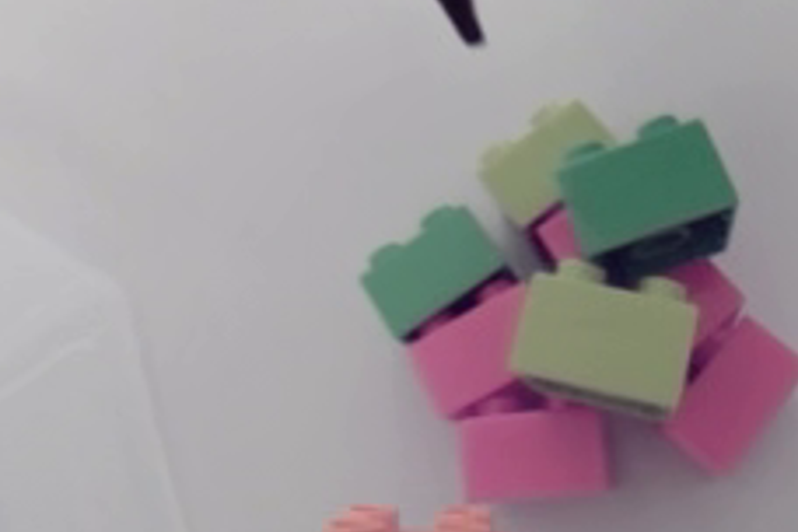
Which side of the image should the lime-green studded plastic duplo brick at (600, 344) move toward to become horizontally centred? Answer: left
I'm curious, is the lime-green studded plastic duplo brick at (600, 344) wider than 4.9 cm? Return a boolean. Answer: False
